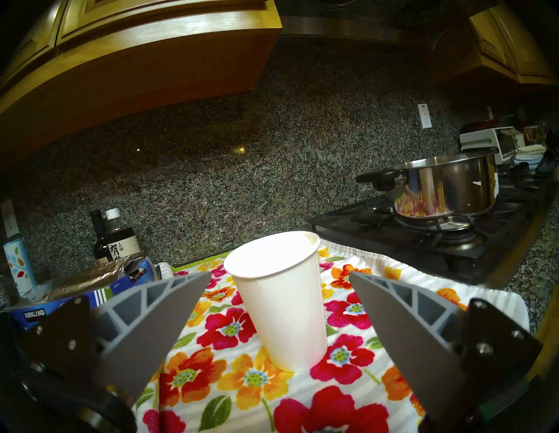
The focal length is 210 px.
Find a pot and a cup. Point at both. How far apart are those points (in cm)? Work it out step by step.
Pot: pixel (459, 185), depth ≈ 26.4 cm
Cup: pixel (274, 271), depth ≈ 14.2 cm
Gap across the image ≈ 26.7 cm
Depth gap = 26.4 - 14.2 = 12.2 cm
Distance = √(gap across the image² + depth gap²) = √(26.7² + 12.2²) = 29.4 cm
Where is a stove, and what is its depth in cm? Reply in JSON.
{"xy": [480, 250], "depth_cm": 22.4}
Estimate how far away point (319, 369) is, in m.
0.169
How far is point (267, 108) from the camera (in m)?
0.646
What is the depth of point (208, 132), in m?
0.600
